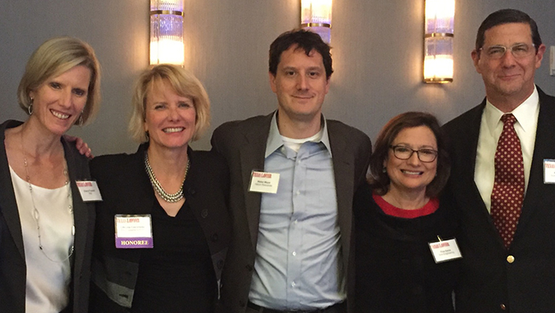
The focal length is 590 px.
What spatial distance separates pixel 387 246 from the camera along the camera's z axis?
91.4 inches

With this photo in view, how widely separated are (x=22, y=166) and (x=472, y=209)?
1.71 m

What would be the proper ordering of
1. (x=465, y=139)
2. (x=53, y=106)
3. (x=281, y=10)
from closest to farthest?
(x=53, y=106) → (x=465, y=139) → (x=281, y=10)

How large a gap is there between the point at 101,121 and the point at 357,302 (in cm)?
184

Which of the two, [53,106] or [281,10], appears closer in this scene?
[53,106]

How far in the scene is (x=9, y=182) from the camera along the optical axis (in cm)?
199

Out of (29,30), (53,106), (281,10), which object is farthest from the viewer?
(281,10)

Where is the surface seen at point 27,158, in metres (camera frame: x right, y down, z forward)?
(-0.93, 0.01, 2.13)

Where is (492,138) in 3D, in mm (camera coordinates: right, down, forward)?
(853, -73, 2411)

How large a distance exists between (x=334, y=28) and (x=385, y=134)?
1688mm

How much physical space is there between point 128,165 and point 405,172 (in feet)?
3.56

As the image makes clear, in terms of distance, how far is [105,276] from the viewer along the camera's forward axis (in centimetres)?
219

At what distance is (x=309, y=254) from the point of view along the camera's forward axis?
2327 millimetres

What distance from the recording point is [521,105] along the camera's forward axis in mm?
2365

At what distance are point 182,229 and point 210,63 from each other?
1684 millimetres

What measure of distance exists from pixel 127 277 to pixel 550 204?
156 centimetres

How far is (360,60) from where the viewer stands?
4.07 m

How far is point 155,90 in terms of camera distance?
7.45ft

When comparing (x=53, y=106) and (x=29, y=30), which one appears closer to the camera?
(x=53, y=106)

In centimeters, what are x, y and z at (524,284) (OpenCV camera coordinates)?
(90, 47, 223)

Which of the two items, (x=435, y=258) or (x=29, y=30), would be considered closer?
(x=435, y=258)

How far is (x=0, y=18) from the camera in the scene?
3.00m

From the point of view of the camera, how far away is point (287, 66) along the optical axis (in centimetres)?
242
